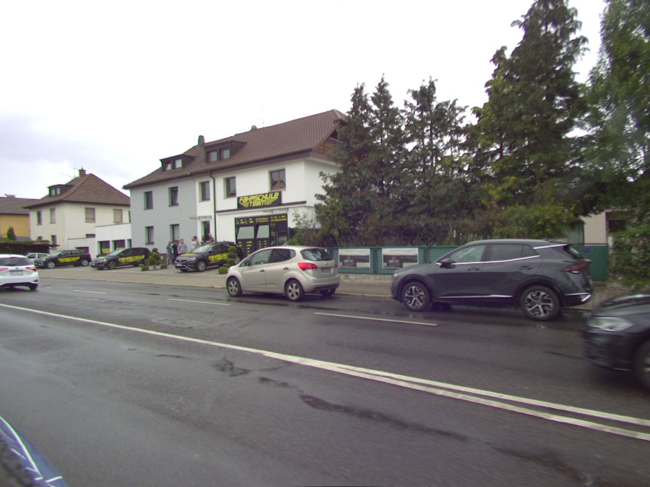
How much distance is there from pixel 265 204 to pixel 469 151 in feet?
47.9

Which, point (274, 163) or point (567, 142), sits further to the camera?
point (274, 163)

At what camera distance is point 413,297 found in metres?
9.50

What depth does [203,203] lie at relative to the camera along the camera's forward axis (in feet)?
97.9

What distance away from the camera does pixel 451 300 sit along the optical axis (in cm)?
897

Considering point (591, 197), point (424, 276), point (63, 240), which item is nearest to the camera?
point (424, 276)

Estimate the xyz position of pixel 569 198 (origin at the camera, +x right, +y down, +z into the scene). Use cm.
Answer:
(757, -136, 1220)

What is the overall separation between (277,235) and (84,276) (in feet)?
37.9

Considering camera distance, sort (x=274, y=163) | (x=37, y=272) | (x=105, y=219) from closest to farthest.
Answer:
(x=37, y=272)
(x=274, y=163)
(x=105, y=219)

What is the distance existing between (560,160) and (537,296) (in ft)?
18.8

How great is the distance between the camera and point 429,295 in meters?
9.24

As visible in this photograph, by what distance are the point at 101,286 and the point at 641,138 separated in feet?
66.3

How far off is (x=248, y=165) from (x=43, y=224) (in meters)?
33.3

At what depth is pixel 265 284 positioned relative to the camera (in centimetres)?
1237

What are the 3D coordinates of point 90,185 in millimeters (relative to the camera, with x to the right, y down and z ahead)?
(-26662, -6472, 47391)

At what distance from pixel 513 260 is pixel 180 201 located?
2787cm

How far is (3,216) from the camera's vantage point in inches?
2353

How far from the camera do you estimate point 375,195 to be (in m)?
15.4

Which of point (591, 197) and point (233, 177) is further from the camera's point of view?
point (233, 177)

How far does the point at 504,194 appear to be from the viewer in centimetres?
1286

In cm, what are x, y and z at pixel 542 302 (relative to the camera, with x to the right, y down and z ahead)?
(430, 113, 782)

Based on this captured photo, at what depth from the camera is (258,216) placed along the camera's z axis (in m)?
26.3

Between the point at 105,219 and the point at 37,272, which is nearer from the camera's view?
the point at 37,272
